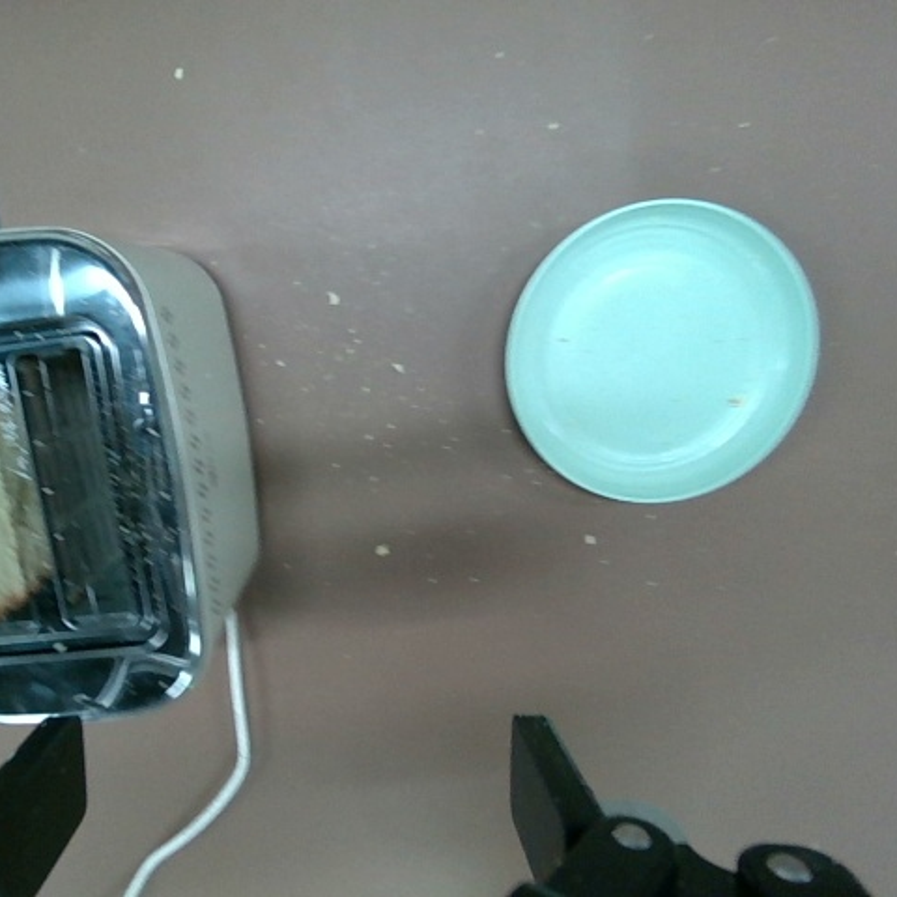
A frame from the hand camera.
Should the gripper move to the right or to the left in order to line up with the mint-green plate near (x=662, y=344)? right
Would the fingertips overshoot the mint-green plate near (x=662, y=344) if the gripper advanced 18 in? yes
